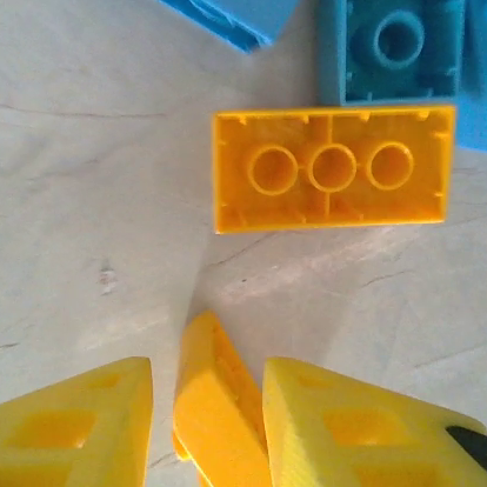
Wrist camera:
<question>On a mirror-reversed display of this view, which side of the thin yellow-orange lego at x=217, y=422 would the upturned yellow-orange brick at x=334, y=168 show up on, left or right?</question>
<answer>Left.</answer>
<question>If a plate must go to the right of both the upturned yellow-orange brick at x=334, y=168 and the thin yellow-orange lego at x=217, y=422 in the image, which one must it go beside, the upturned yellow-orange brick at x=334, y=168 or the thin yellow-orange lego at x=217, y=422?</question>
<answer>The upturned yellow-orange brick.</answer>
